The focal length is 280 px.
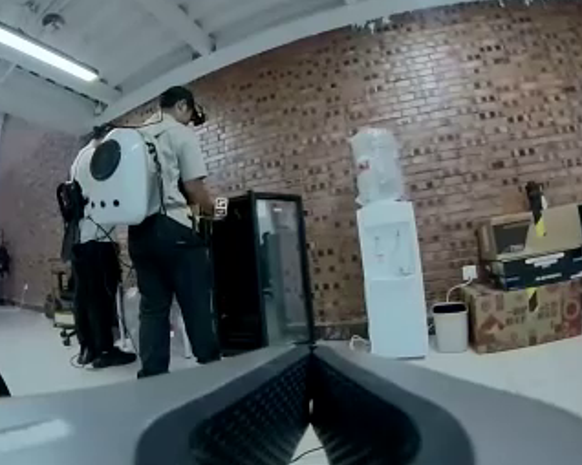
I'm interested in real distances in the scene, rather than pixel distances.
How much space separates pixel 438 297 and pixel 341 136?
1330 millimetres

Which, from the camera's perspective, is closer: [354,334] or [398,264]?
[398,264]

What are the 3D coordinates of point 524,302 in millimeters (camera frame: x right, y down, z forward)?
(1185, 387, 1121)

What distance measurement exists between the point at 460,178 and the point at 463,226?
1.066ft

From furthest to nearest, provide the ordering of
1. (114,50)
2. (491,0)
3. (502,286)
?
(114,50) → (491,0) → (502,286)

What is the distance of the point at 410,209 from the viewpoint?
1.37 meters

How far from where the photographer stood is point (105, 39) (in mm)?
1951

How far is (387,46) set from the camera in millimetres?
1815

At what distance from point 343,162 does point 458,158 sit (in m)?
0.82

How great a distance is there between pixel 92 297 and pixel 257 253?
43.72 inches

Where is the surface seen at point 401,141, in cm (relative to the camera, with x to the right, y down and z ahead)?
(77.6, -63.6, 177.5)

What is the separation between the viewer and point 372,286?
142.4 centimetres

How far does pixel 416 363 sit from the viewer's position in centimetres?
127.1

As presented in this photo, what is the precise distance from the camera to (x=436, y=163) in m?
1.69

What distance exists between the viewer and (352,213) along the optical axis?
1.89 m

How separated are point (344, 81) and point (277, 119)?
24.52 inches

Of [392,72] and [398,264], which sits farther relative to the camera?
[392,72]

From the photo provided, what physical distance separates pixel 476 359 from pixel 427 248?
2.553 ft

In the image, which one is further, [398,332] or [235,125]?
[235,125]

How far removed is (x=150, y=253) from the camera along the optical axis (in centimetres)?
115.5

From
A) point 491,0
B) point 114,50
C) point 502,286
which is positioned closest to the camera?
point 502,286

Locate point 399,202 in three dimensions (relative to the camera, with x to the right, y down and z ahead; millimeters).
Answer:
(580, -158, 1390)

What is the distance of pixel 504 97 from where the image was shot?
4.924ft
